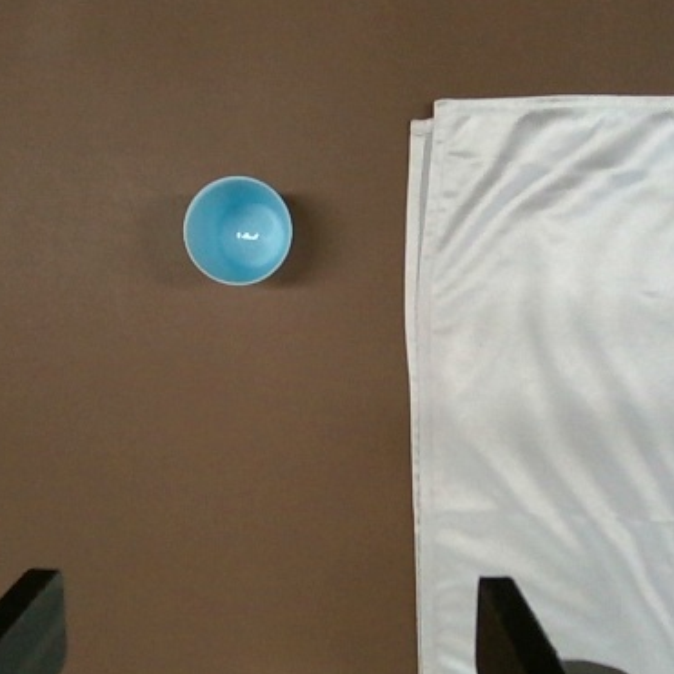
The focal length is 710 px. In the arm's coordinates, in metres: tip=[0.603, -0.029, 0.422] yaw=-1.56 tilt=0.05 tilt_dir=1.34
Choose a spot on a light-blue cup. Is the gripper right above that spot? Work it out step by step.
Light-blue cup: at (235, 229)
Spot straight below the gripper: (327, 377)
Gap right in the image ≈ -0.073 m
Gap up in the image ≈ 0.124 m
Image right, in the arm's axes = (cos(yaw), sin(yaw)) = (cos(-1.56), sin(-1.56)) = (0.011, -1.000)
Image up, in the arm's axes = (-sin(yaw), cos(yaw)) = (1.000, 0.011)
Move = gap right · image right + gap up · image up = -0.073 · (0.011, -1.000) + 0.124 · (1.000, 0.011) = (0.123, 0.074) m
Goal = tip + move = (0.603, -0.029) + (0.123, 0.074) = (0.726, 0.045) m
Distance to move = √(0.123² + 0.074²) = 0.144 m
Lined up (within 0.02 m)? 0.144 ≥ 0.02, so no
